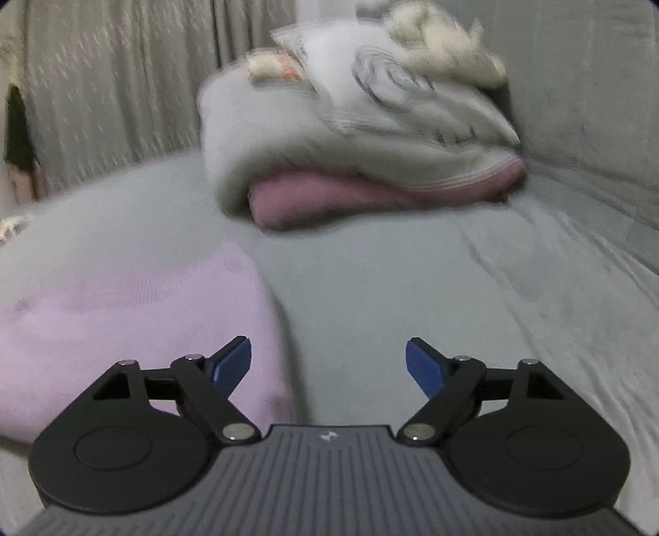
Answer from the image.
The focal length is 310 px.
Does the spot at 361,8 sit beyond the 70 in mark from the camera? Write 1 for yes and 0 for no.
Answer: 0
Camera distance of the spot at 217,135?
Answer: 46.9 cm.
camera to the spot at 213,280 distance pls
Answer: 34.4 cm.
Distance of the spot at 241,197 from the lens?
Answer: 45.8 cm.
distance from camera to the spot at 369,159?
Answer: 38.3 cm.
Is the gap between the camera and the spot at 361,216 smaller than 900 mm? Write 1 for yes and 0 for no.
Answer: 1
